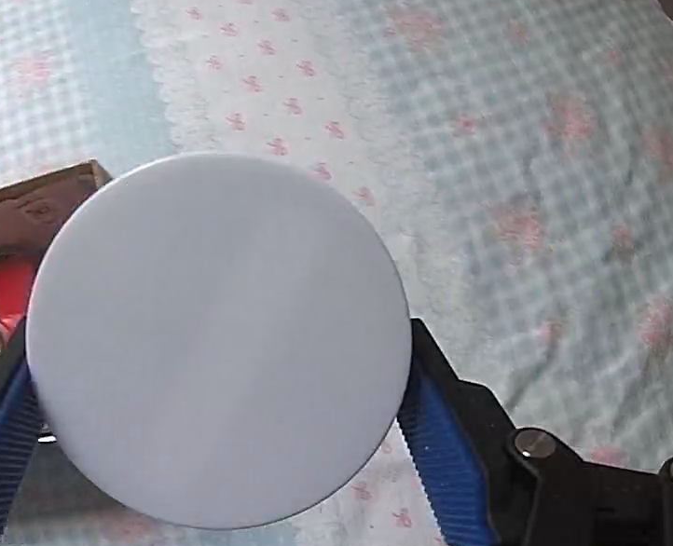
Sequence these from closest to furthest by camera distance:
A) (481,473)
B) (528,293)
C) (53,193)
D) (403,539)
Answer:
(481,473) → (53,193) → (403,539) → (528,293)

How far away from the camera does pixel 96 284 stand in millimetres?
91

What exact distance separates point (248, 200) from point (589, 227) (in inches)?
16.27

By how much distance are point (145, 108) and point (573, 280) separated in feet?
1.256

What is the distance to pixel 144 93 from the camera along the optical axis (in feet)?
1.491

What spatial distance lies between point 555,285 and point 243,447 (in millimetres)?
389

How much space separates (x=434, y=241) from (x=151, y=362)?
14.46 inches

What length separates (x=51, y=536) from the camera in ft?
1.255

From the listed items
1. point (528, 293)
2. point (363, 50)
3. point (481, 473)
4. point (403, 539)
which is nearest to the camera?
point (481, 473)

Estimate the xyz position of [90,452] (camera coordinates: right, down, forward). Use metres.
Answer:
(-0.041, 0.033, 0.091)

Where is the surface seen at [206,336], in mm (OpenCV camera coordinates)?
(-21, 11, 93)

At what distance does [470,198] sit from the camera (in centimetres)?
44.8

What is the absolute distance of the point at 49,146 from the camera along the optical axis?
17.39 inches

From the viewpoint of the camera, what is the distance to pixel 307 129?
455mm

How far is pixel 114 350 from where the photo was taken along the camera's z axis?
0.092 m

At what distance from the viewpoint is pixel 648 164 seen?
1.475 ft

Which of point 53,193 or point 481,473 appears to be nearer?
point 481,473

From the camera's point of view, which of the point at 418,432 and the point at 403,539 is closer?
the point at 418,432

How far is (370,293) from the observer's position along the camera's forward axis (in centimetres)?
9.7

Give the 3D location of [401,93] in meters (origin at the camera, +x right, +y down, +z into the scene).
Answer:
(0.058, -0.148, 0.464)

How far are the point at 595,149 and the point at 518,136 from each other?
2.85 inches

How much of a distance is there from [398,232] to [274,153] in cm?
11.7

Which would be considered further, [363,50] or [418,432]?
[363,50]
